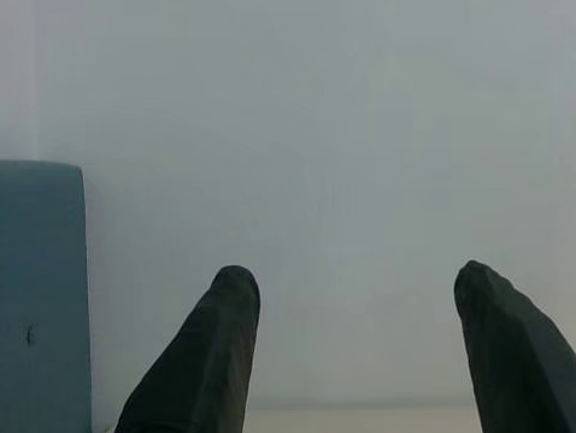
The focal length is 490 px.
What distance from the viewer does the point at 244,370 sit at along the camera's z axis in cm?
8.2

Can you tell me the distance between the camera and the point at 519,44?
80.9 centimetres

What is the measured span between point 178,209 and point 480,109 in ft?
1.76

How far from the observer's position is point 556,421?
0.199 feet

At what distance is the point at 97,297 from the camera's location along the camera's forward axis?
2.706 feet

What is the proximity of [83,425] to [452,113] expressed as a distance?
2.584 ft

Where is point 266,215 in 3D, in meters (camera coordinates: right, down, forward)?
(-0.035, -0.002, 0.836)

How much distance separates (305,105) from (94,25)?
358mm

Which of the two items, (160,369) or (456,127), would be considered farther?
(456,127)

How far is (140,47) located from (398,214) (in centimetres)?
50.5

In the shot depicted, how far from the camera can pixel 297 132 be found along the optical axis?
0.82 metres

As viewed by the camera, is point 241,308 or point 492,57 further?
point 492,57

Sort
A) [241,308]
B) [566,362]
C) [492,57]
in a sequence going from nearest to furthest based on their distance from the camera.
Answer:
[566,362] < [241,308] < [492,57]

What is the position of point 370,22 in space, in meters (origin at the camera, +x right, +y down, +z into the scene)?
(0.136, -0.318, 0.802)

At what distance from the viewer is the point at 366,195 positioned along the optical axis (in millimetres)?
833

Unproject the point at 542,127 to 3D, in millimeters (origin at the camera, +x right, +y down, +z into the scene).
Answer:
(443, -155, 826)

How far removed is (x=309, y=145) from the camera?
82.1 centimetres

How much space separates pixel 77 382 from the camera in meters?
0.77

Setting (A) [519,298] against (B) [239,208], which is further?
(B) [239,208]

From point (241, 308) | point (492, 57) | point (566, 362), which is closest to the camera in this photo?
point (566, 362)

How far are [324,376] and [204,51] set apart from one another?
0.59m

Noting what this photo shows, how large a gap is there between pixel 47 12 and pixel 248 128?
14.17 inches

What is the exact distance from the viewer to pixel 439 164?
2.720 feet
